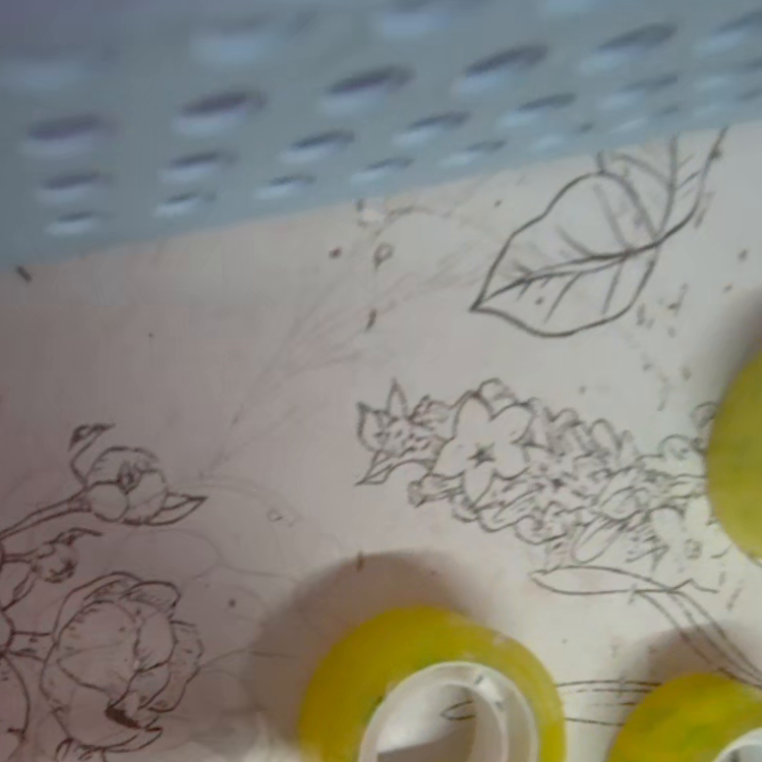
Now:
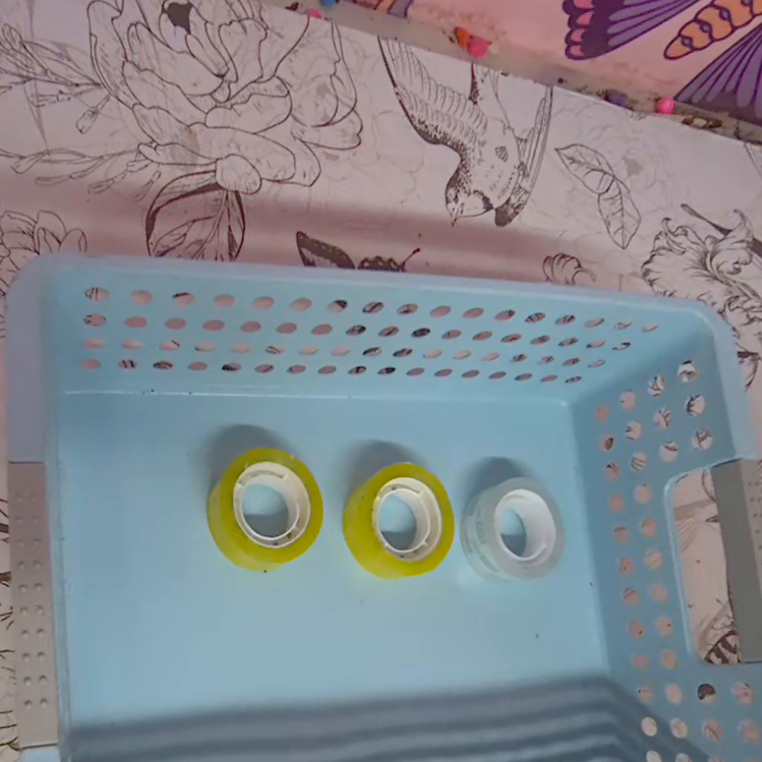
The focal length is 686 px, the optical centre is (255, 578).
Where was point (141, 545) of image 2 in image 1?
out of view
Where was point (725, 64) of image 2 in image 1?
out of view
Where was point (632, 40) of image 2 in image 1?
out of view
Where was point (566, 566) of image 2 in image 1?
out of view
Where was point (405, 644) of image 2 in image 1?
out of view
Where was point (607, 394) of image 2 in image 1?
out of view
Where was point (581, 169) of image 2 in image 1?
out of view
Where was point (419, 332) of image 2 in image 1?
out of view
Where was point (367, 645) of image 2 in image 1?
out of view
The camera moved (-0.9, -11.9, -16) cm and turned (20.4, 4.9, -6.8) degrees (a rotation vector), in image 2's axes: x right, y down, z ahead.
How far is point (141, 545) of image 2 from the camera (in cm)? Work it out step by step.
Same point in image 1: out of view, so can't triangulate
Depth ≈ 29.4 cm
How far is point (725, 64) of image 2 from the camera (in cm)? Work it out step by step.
Same point in image 1: out of view, so can't triangulate
Depth ≈ 40.6 cm
